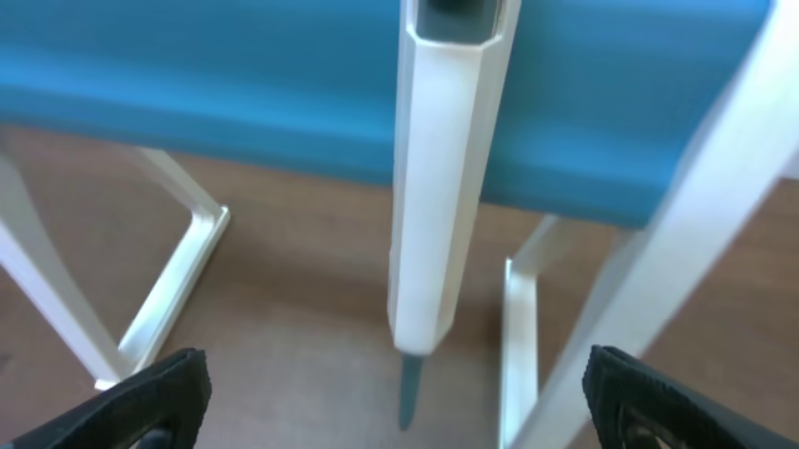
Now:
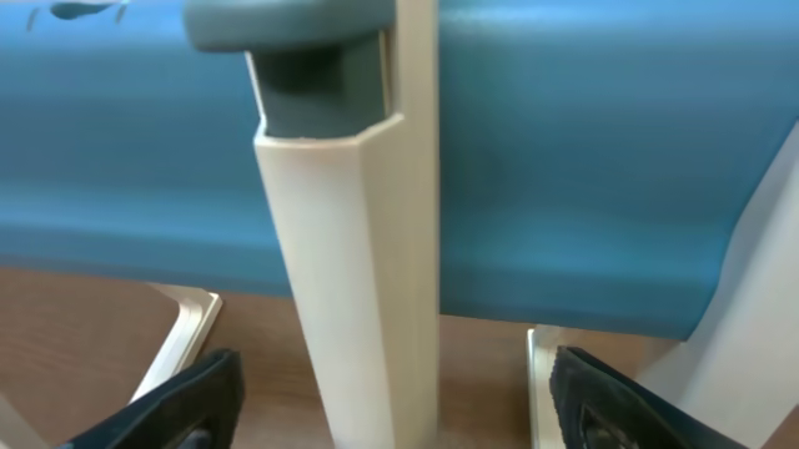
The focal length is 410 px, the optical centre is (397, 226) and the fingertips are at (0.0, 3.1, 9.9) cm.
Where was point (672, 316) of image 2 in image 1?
[633, 208]
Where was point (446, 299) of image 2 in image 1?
[485, 189]
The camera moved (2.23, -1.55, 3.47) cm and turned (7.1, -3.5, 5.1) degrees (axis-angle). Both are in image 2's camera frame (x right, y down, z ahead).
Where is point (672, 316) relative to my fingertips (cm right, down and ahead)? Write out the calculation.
Match in image 1: (633, 208)
Lens distortion: small
Without the rotation = (633, 208) rotated by (-7.1, 3.5, -5.1) degrees = (667, 236)
Parallax in y = 236 - 316 = -80 px
Pixels from centre = 236 - 226 = 10 px
Depth = (focal length * move down - pixels from centre * move ahead) / parallax = (410 * (-1.55) - 10 * 3.47) / (-80) = (-635.5 - 34.7) / (-80) = -670.2 / (-80) = 8.4 cm
Right of the camera = (x - centre x) * depth / focal length = (672 - 397) * 8.4 / 410 = 5.6 cm
Down from the camera = (y - centre y) * depth / focal length = (316 - 226) * 8.4 / 410 = 1.8 cm
From the fingertips = (right, down, depth) - fingertips = (5.6, 1.8, 8.4) - (0.0, 3.1, 9.9) = (5.6, -1.3, -1.5) cm
Between the fingers? no
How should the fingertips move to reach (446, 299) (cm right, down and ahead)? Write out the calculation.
Match in image 1: (485, 189)
Lens distortion: small
Without the rotation = (485, 189) rotated by (-7.1, 3.5, -5.1) degrees = (510, 231)
Parallax in y = 231 - 299 = -68 px
Pixels from centre = 231 - 226 = 5 px
Depth = (focal length * move down - pixels from centre * move ahead) / parallax = (410 * (-1.55) - 5 * 3.47) / (-68) = (-635.5 - 17.35) / (-68) = -652.85 / (-68) = 9.6 cm
Right of the camera = (x - centre x) * depth / focal length = (446 - 397) * 9.6 / 410 = 1.1 cm
Down from the camera = (y - centre y) * depth / focal length = (299 - 226) * 9.6 / 410 = 1.7 cm
From the fingertips = (right, down, depth) - fingertips = (1.1, 1.7, 9.6) - (0.0, 3.1, 9.9) = (1.1, -1.4, -0.3) cm
Between the fingers? maybe
